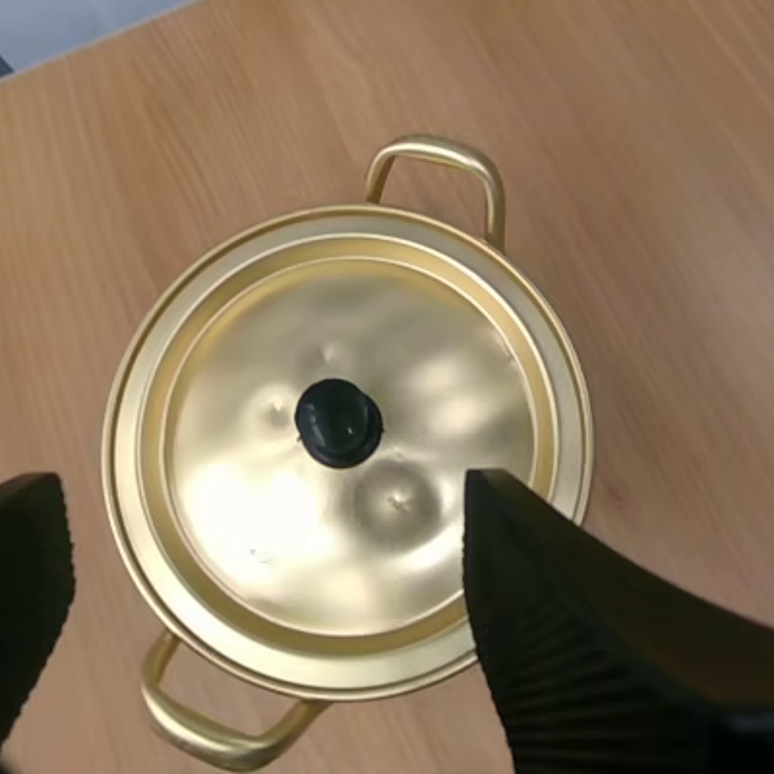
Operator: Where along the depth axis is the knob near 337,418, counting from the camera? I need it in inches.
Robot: 9.3
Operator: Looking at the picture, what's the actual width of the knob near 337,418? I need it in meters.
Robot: 0.030
